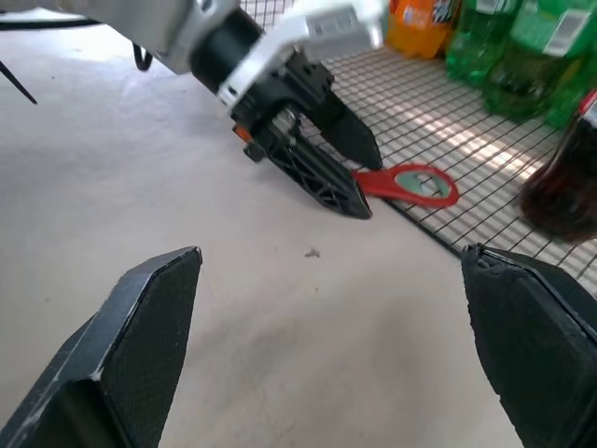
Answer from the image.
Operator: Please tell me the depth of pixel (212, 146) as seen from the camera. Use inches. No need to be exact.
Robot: 11 inches
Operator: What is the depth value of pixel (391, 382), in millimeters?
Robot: 161 millimeters
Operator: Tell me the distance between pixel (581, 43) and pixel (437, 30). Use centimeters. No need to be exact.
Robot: 14 centimeters
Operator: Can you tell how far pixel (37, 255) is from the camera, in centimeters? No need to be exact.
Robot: 19 centimeters
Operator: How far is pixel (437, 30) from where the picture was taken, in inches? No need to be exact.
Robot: 15 inches
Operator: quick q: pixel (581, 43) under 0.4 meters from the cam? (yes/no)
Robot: yes
